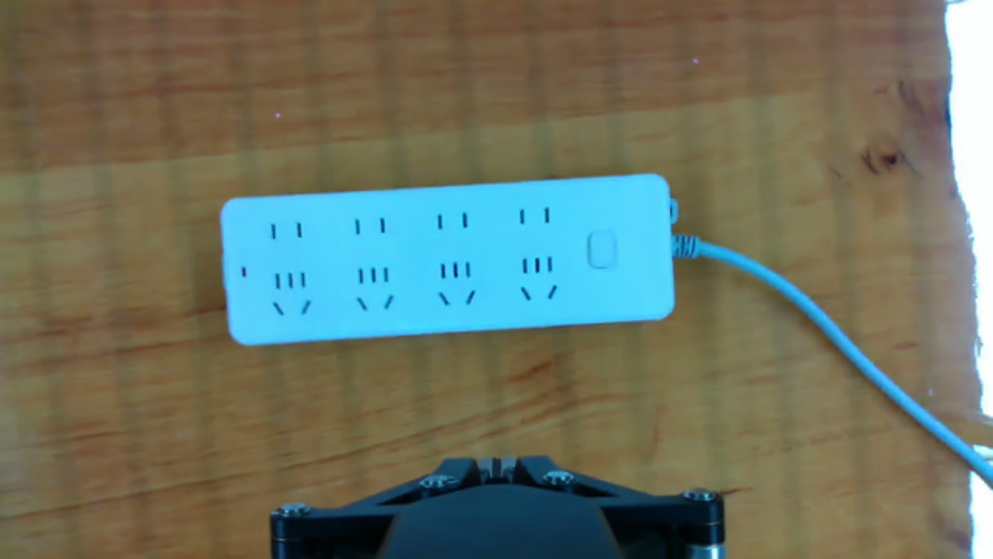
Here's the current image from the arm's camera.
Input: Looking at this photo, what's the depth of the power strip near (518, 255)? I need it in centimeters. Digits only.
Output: 35.3
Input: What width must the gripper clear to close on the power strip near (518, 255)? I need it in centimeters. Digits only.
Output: 7.4
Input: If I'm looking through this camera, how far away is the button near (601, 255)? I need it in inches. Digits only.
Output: 13.9
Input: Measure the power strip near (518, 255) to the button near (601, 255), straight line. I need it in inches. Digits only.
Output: 1.6
